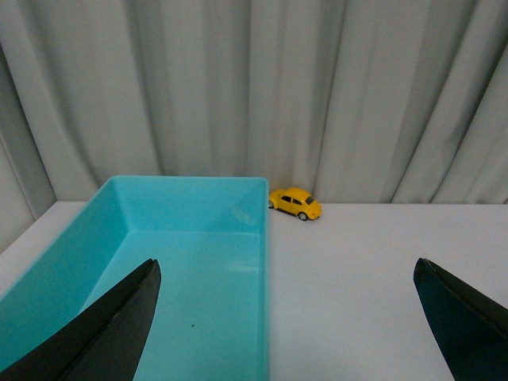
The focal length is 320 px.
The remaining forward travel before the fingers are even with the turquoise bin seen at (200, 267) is 26.7 centimetres.
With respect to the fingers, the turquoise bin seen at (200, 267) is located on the left.
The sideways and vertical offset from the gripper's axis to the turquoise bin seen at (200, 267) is 8.5 centimetres to the left and 25.1 centimetres down.
